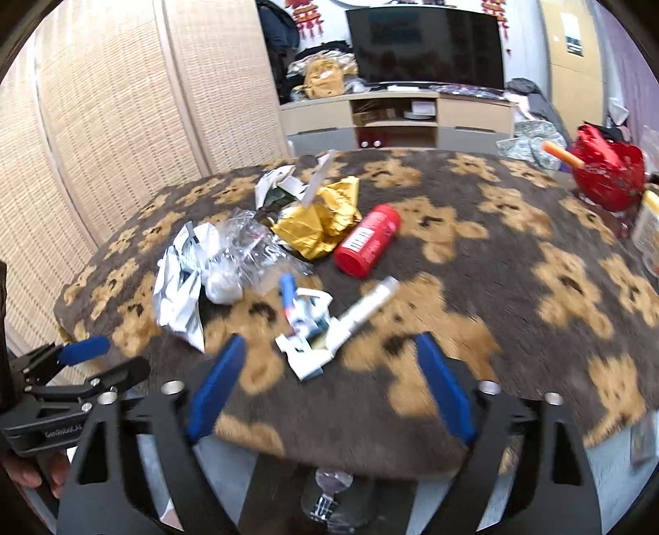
Farther one, the yellow crumpled wrapper or pixel x=442, y=436? Answer in a sentence.
Given the yellow crumpled wrapper and pixel x=442, y=436, the farther one from the lens is the yellow crumpled wrapper.
Where along the depth axis is pixel x=196, y=98, counting from the camera? Answer in a sentence.
The distance between the camera and pixel x=196, y=98 comes out to 23.7 in.
Tell me how far into the scene the brown bear-print blanket seen at x=474, y=288 sits, measured from the camera. Answer in a sentence.
The distance between the lens and the brown bear-print blanket seen at x=474, y=288 is 7.7 in.
Verify: pixel x=428, y=163 has smaller depth from the camera than pixel x=461, y=384.
no
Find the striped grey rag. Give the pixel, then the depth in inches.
I can't tell, because I don't see any striped grey rag.
Find a red canister. Give the pixel, then the depth in inches.
x=367, y=243, 9.0 in
